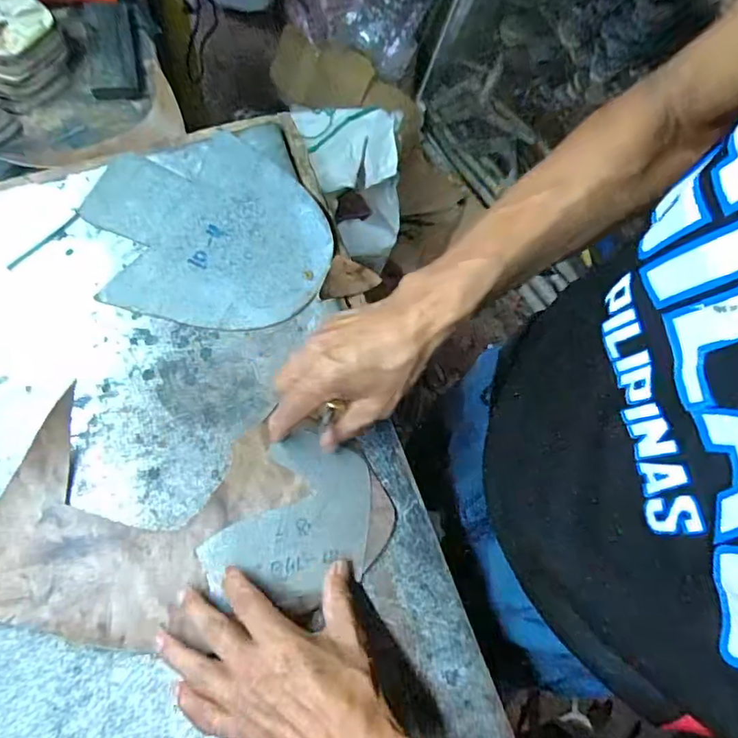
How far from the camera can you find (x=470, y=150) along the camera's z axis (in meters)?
1.720

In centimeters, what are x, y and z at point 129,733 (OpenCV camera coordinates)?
(-16.4, 25.0, 35.9)

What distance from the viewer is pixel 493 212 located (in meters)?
0.381

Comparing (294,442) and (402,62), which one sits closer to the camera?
(294,442)

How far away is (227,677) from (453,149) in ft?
5.518

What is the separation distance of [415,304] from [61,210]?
0.369 metres

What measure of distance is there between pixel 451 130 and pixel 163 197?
4.717 ft

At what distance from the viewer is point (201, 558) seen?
39.8 cm

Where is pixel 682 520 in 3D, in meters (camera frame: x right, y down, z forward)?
(0.146, 0.071, 0.255)

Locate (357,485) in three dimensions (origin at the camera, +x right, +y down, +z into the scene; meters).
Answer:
(-0.010, 0.093, 0.429)

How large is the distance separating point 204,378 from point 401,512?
20.3 centimetres

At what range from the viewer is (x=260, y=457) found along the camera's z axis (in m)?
0.428

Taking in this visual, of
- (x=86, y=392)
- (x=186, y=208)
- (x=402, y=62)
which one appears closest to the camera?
(x=86, y=392)

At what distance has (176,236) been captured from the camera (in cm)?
50.3

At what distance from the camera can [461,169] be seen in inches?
66.76

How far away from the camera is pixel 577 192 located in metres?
0.363

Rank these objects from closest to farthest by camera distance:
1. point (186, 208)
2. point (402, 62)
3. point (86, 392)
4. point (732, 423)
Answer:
point (732, 423) < point (86, 392) < point (186, 208) < point (402, 62)

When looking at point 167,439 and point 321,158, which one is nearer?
point 167,439

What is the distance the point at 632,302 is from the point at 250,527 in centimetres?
30.6

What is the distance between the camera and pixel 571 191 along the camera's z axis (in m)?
0.365

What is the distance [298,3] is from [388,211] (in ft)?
3.831

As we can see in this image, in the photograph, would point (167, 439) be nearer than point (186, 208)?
Yes

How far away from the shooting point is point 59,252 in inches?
19.41
